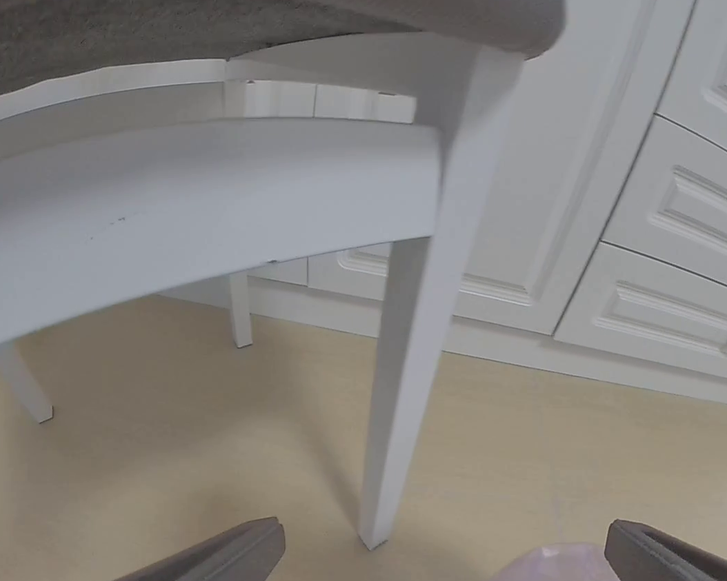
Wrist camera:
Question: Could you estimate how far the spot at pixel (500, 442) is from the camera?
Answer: Roughly 444 mm.

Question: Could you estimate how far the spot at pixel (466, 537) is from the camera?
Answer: Roughly 329 mm.

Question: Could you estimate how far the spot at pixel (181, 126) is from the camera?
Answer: Roughly 81 mm.

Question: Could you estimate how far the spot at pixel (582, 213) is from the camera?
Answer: Roughly 412 mm.

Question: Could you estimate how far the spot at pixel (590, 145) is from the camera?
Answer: Roughly 369 mm.

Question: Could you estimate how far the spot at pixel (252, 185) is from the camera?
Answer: Roughly 93 mm.

